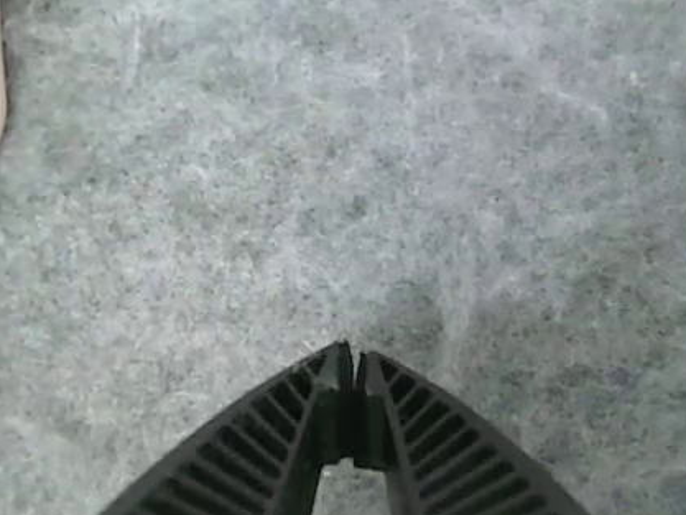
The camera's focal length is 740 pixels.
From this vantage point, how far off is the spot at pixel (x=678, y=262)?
5 in

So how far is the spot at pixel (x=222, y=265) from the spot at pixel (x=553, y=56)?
3 in

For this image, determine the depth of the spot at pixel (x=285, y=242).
6 in

